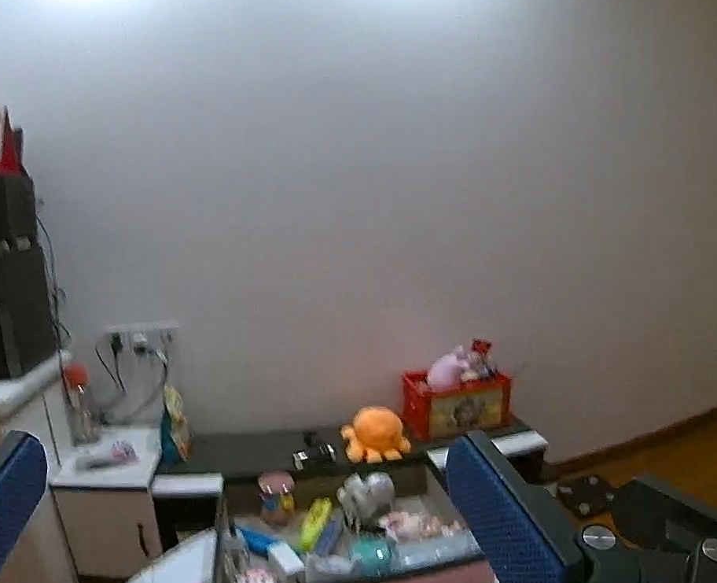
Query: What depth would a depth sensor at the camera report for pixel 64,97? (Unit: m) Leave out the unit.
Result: 1.3
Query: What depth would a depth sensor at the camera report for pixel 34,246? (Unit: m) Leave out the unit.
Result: 1.2
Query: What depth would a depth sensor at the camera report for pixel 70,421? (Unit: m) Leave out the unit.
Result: 1.3
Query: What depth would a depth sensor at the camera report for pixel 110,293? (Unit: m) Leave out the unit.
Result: 1.4
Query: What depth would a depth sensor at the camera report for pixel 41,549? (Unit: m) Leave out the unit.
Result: 0.9
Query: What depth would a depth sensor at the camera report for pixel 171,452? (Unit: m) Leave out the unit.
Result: 1.3
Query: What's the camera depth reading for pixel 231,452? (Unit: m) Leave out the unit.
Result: 1.4
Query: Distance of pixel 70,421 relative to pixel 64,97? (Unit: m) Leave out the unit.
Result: 1.1
